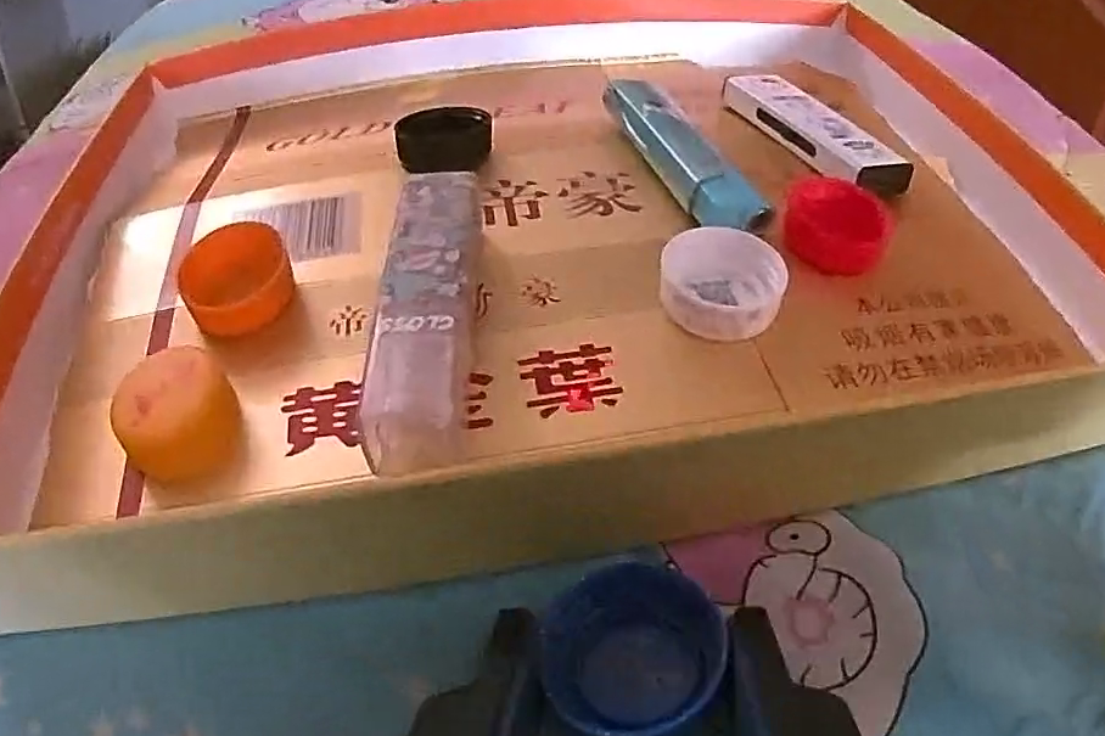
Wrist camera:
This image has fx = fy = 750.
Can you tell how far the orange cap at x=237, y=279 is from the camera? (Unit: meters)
approx. 0.167 meters
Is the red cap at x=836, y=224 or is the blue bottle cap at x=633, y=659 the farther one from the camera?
the red cap
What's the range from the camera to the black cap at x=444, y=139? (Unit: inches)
approx. 8.0 inches
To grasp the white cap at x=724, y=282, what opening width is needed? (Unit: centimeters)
approx. 3.1 centimeters
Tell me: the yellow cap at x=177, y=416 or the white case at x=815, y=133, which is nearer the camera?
the yellow cap
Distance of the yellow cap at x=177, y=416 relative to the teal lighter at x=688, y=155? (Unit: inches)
approx. 6.0 inches
